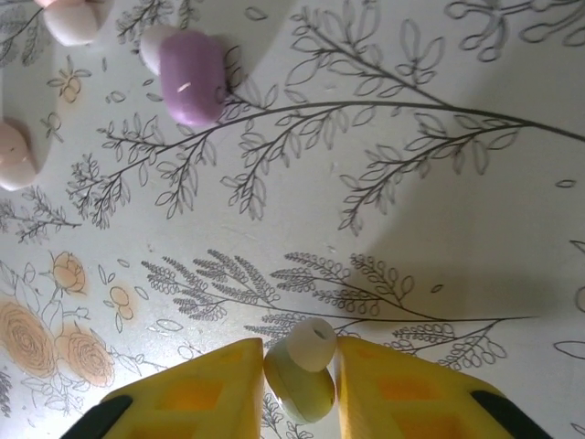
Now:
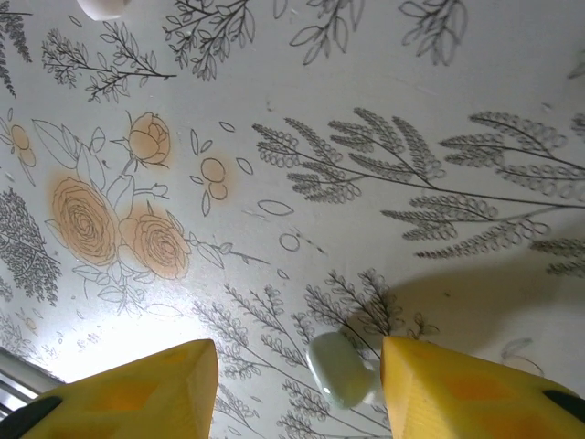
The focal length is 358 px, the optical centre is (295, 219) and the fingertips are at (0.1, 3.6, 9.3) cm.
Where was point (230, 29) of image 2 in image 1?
[113, 193]
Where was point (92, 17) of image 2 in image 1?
[9, 188]
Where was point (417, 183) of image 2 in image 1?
[263, 304]
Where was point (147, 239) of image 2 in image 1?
[78, 353]
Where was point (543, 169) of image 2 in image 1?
[342, 293]
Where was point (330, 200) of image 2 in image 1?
[207, 319]
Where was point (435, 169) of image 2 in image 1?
[272, 294]
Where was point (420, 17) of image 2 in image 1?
[236, 187]
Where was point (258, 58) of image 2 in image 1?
[135, 213]
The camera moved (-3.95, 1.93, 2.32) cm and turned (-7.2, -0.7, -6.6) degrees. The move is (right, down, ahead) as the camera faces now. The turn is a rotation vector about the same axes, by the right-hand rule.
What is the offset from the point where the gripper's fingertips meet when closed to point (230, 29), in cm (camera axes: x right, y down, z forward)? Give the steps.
Match in image 1: (113, 193)
Lens distortion: small
Without the rotation = (113, 193) rotated by (7.2, 0.7, 6.6) degrees = (122, 127)
Disparity in x = 122 − 230 = -108 px
Pixels from centre = 122 − 295 = -173 px
Depth = (focal length × move right − pixels from centre × move ahead) / disparity = (358 × (-3.95) − (-173) × 2.32) / (-108) = (-1414.1 − (-401.36)) / (-108) = -1012.74 / (-108) = 9.4 cm
Right of the camera = (x − centre x) × depth / focal length = (230 − 295) × 9.4 / 358 = -1.7 cm
Down from the camera = (y − centre y) × depth / focal length = (29 − 219) × 9.4 / 358 = -5.0 cm
Offset = (right, down, depth) − fingertips = (-1.7, -5.0, 9.4) − (0.1, 3.6, 9.3) = (-1.8, -8.6, 0.1) cm
Between the fingers? no
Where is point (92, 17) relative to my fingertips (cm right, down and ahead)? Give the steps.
Match in image 1: (9, 188)
Lens distortion: small
Without the rotation = (9, 188) rotated by (7.2, 0.7, 6.6) degrees = (17, 109)
Disparity in y = 109 − 17 = 92 px
Pixels from centre = 109 − 219 = -110 px
Depth = (focal length × move down − pixels from centre × move ahead) / disparity = (358 × 1.93 − (-110) × 2.32) / 92 = (690.94 − (-255.2)) / 92 = 946.14 / 92 = 10.3 cm
Right of the camera = (x − centre x) × depth / focal length = (92 − 295) × 10.3 / 358 = -5.8 cm
Down from the camera = (y − centre y) × depth / focal length = (17 − 219) × 10.3 / 358 = -5.8 cm
Offset = (right, down, depth) − fingertips = (-5.8, -5.8, 10.3) − (0.1, 3.6, 9.3) = (-5.9, -9.4, 1.0) cm
Between the fingers? no
